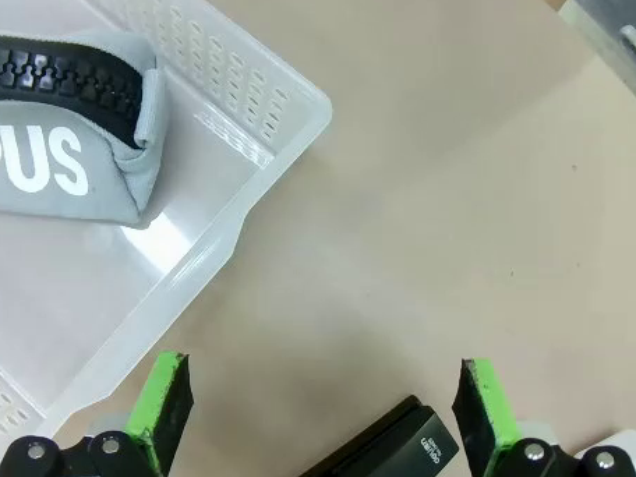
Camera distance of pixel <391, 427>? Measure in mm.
approx. 236 millimeters
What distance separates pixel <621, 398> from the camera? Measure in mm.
approx. 251 millimeters
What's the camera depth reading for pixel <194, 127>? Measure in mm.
approx. 251 millimeters
